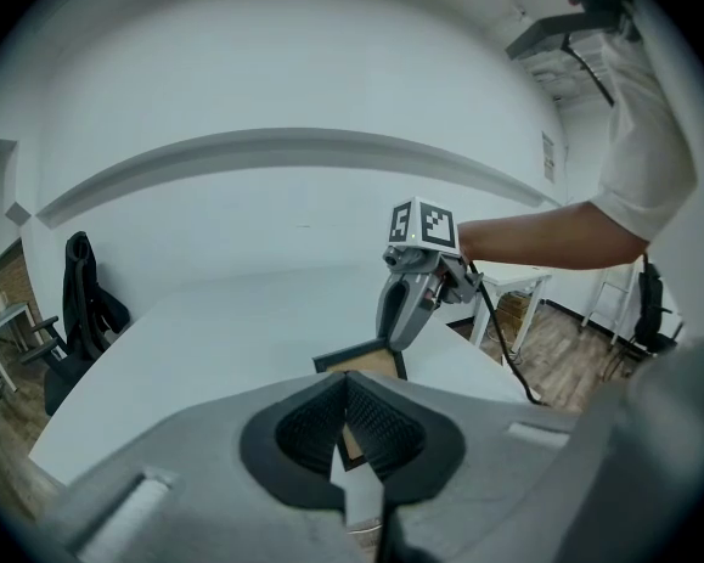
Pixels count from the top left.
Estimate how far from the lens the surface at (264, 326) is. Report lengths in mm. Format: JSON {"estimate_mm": 485}
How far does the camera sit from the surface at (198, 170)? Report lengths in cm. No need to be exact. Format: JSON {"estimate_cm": 75}
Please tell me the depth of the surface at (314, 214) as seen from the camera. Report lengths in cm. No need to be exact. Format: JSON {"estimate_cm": 102}
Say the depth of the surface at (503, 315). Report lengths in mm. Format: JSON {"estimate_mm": 1754}
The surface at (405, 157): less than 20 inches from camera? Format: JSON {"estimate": false}
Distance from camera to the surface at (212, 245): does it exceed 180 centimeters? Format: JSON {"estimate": false}
